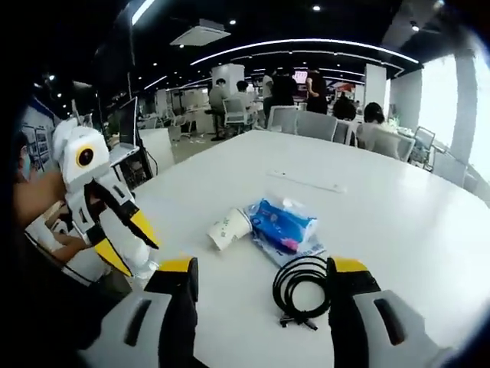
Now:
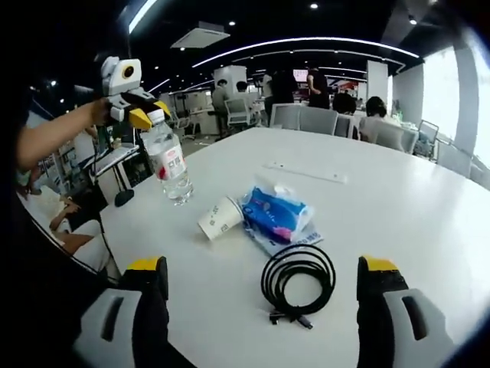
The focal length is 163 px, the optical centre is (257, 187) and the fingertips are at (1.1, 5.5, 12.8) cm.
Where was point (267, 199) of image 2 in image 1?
[275, 211]
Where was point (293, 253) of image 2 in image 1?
[300, 263]
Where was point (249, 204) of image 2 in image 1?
[256, 215]
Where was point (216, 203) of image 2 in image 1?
[226, 215]
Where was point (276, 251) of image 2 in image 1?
[284, 261]
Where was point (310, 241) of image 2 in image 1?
[314, 252]
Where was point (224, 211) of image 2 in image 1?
[234, 223]
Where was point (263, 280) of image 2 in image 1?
[274, 287]
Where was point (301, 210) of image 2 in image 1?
[307, 224]
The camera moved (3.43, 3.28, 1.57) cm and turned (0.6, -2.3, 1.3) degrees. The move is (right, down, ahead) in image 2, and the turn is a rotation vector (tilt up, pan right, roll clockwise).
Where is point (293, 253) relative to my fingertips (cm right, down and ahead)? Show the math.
In image 1: (300, 263)
Lens distortion: too large to triangulate
Depth by eye ≈ 26.2 cm
Right of the camera ≈ 6.2 cm
Down from the camera ≈ 11.5 cm
Offset = (right, down, depth) - fingertips = (6.2, 11.5, 26.2) - (1.1, 5.5, 12.8) = (5.1, 6.0, 13.4) cm
Between the fingers? no
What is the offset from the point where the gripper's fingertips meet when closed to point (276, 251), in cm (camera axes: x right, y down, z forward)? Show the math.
In image 1: (284, 261)
Lens distortion: too large to triangulate
Depth by eye ≈ 28.5 cm
Right of the camera ≈ 3.4 cm
Down from the camera ≈ 11.8 cm
Offset = (right, down, depth) - fingertips = (3.4, 11.8, 28.5) - (1.1, 5.5, 12.8) = (2.3, 6.3, 15.7) cm
Between the fingers? no
